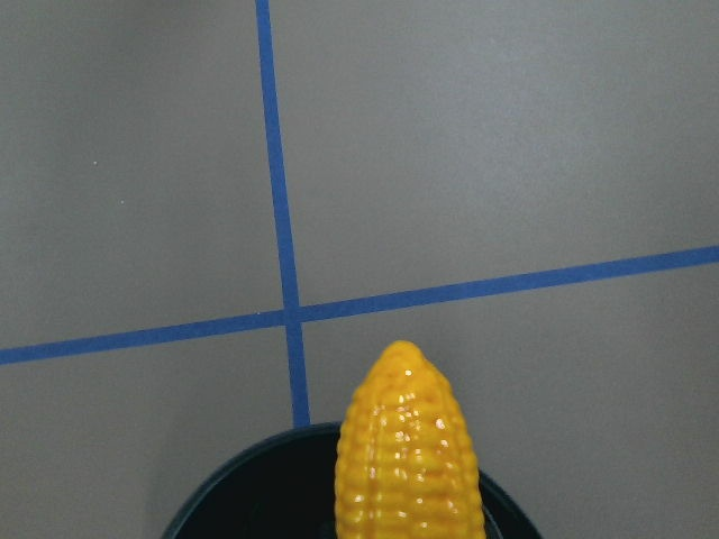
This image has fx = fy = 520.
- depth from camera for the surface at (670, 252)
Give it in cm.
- It's roughly 30.7cm from the lens.
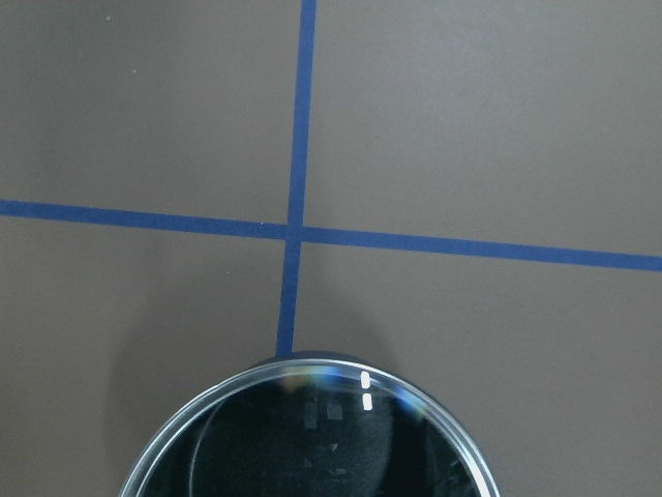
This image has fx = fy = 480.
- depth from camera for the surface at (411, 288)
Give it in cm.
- It's roughly 30.9cm from the lens.
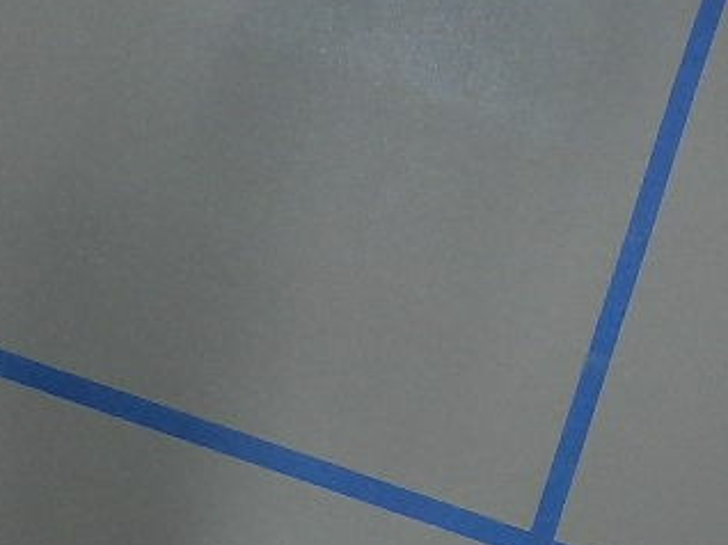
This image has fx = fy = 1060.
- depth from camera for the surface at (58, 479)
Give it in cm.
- It's roughly 40.3cm from the lens.
